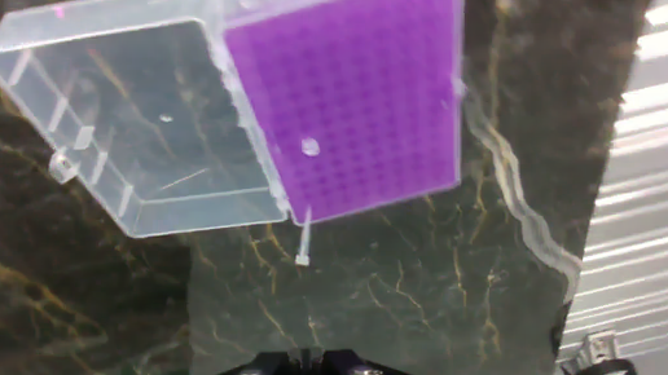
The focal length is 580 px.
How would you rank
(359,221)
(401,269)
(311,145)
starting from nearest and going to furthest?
(311,145)
(359,221)
(401,269)

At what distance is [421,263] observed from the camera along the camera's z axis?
16.95 inches

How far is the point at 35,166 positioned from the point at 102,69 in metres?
0.073

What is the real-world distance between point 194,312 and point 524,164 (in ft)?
0.819

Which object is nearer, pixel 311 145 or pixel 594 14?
pixel 311 145

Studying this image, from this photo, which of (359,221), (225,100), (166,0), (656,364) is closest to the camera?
(166,0)

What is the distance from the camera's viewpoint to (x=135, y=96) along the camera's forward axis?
0.264 m

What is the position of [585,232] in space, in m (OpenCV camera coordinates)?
(0.186, 0.033, 0.440)

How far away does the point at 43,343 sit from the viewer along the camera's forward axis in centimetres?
41.4

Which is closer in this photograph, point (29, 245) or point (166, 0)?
point (166, 0)

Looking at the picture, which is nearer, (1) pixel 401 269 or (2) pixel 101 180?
(2) pixel 101 180

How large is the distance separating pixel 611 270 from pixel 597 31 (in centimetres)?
27.8

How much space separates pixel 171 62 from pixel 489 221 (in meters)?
0.245

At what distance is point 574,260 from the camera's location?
1.547 feet

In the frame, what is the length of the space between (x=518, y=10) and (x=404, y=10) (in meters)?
0.091

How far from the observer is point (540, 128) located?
1.105 ft

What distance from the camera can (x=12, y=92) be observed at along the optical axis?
0.738 feet

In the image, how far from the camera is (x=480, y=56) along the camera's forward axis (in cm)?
28.6

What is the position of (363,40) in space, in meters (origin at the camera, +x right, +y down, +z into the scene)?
(0.010, -0.052, 0.209)

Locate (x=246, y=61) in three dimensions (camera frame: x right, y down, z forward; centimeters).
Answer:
(-3.1, -4.4, 20.6)

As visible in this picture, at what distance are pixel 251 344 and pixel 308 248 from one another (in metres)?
0.137

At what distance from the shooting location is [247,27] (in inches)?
7.74

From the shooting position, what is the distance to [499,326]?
1.786 ft
